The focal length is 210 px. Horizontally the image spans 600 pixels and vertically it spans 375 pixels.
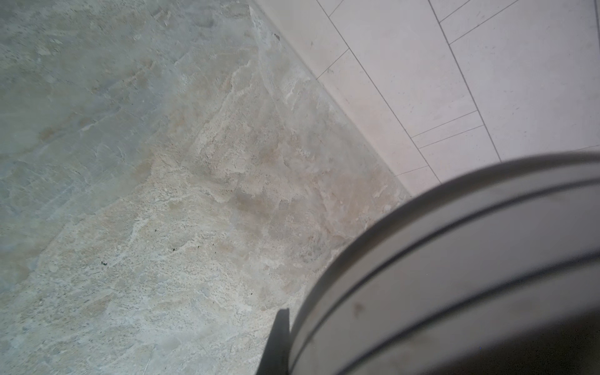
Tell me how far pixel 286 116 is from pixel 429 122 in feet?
1.04

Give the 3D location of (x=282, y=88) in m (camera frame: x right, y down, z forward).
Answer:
(-0.014, -0.181, 0.367)

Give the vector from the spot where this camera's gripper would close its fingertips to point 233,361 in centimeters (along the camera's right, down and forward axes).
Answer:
(-6.6, 13.0, 15.6)

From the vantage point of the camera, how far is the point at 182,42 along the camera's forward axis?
275 millimetres

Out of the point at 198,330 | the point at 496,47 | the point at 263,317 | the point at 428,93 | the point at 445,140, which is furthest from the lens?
the point at 445,140

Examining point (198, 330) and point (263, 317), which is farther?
point (263, 317)

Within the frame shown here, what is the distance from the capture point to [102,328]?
7.43 inches

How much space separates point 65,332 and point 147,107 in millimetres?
213

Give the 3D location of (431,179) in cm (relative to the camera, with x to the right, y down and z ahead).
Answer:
(38.3, -5.0, 56.4)

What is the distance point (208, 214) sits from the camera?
25.9 cm

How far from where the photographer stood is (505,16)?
0.956 feet

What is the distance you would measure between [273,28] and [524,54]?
0.40 metres

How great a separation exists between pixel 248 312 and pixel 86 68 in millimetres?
308

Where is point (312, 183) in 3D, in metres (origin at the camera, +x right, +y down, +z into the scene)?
(0.041, -0.026, 0.375)

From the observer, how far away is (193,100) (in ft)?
0.89

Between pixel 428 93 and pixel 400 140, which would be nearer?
pixel 428 93

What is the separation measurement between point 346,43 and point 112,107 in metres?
0.38

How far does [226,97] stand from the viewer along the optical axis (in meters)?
0.30

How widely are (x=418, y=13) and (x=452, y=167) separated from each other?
33.7cm

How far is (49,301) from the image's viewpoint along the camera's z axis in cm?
17.3

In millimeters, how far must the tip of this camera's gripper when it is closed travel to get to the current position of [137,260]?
193

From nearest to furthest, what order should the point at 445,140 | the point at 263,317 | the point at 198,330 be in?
the point at 198,330, the point at 263,317, the point at 445,140

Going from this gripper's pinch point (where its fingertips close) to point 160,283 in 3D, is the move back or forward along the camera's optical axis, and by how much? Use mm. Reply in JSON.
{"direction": "forward", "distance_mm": 126}

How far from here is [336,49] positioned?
1.316 ft

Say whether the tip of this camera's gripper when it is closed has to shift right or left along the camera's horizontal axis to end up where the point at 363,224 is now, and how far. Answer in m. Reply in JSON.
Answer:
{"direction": "right", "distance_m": 0.156}

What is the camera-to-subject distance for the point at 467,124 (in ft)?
1.38

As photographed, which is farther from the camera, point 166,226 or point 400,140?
point 400,140
